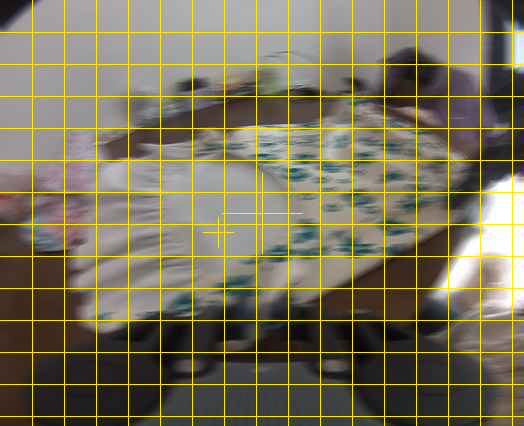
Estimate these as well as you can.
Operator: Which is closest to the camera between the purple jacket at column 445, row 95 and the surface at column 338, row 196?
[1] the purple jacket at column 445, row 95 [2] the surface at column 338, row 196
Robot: 2
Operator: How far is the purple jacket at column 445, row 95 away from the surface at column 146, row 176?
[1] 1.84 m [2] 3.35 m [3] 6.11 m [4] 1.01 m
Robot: 4
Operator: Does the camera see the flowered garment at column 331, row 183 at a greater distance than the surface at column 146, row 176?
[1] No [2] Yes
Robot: 1
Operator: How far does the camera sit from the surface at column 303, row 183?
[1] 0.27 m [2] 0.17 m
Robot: 1
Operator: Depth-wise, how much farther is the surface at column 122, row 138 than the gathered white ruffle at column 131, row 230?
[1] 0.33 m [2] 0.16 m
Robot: 1
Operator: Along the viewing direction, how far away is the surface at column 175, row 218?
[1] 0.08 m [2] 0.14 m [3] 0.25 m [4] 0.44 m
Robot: 3
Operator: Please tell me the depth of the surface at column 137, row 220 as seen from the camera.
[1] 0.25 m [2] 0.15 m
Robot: 1
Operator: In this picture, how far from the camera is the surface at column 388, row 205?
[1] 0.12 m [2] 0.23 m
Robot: 2
